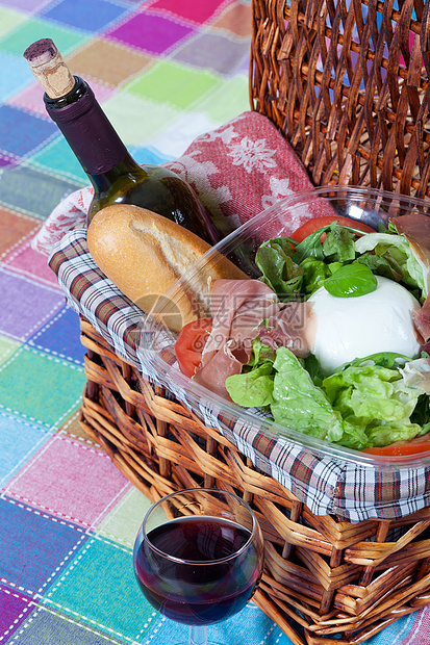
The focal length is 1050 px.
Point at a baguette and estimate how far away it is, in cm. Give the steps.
Pixel: (154, 262)
Opposite edges: (92, 221), (206, 295)
Size in pixels = √((206 − 92)² + (295 − 221)²) = 136 px
Actual size ≈ 10.7 cm
Depth = focal length × actual size ÷ size in pixels = 1050 × 10.7 ÷ 136 = 82.6 cm
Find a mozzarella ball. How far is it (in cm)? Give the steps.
Pixel: (361, 325)
Opposite edges: (306, 336), (419, 308)
Size in pixels = √((419 − 306)² + (336 − 308)²) = 116 px
Actual size ≈ 8.4 cm
Depth = focal length × actual size ÷ size in pixels = 1050 × 8.4 ÷ 116 = 76.0 cm
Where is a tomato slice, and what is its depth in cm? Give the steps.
Pixel: (326, 222)
Opposite edges: (289, 236), (374, 229)
Size in pixels = √((374 − 289)² + (236 − 229)²) = 85 px
Actual size ≈ 6.9 cm
Depth = focal length × actual size ÷ size in pixels = 1050 × 6.9 ÷ 85 = 85.2 cm
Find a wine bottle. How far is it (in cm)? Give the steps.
Pixel: (111, 149)
Opposite edges: (24, 53), (209, 242)
Size in pixels = √((209 − 24)² + (242 − 53)²) = 264 px
Actual size ≈ 20.6 cm
Depth = focal length × actual size ÷ size in pixels = 1050 × 20.6 ÷ 264 = 81.9 cm
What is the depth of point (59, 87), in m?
0.778
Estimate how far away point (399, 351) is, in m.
0.762
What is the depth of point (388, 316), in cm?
76.4
